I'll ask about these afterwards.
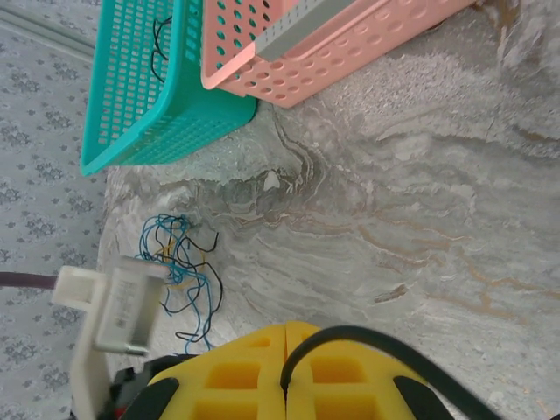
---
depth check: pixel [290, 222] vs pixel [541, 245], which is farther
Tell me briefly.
The farther one is pixel [290, 222].
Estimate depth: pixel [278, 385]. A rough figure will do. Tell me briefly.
Close to 6cm.
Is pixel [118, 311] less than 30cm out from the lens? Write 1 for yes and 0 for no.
1
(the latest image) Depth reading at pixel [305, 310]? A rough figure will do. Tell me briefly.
It's 26cm away.
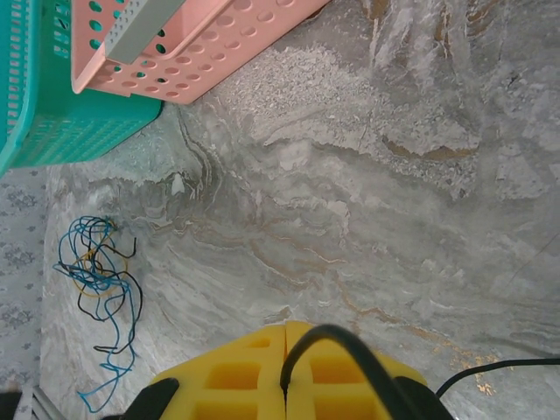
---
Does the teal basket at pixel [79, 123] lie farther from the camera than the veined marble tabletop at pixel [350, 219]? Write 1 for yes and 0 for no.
1
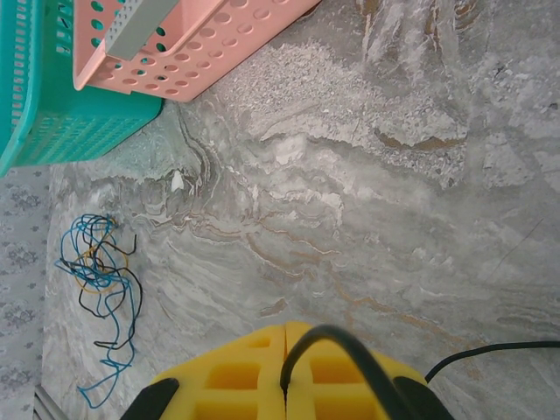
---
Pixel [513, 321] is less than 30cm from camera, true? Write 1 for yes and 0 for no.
1
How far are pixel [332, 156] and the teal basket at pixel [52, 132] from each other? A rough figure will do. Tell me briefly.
Estimated: 24cm.
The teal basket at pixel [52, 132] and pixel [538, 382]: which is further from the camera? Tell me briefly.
It would be the teal basket at pixel [52, 132].
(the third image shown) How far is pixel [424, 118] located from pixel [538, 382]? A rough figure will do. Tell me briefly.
It's about 10cm.
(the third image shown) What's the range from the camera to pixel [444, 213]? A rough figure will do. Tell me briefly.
I'd say 13cm.
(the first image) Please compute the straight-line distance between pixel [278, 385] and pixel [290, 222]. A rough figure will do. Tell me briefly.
It's about 22cm.
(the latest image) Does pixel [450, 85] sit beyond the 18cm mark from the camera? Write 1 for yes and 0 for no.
0
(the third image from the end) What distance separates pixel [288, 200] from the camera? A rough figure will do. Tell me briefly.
29cm.
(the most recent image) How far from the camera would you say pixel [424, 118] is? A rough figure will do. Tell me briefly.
Estimated at 14cm.
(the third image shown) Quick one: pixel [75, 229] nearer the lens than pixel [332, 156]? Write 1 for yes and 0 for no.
0
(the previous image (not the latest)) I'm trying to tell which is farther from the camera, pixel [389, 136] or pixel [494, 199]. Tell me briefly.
Pixel [389, 136] is the more distant one.
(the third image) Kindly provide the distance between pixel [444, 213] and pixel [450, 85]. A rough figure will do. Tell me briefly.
Around 5cm, point to point.
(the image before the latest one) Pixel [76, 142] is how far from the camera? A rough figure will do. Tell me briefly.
32cm, roughly.
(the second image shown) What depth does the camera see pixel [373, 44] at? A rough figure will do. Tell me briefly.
16cm.
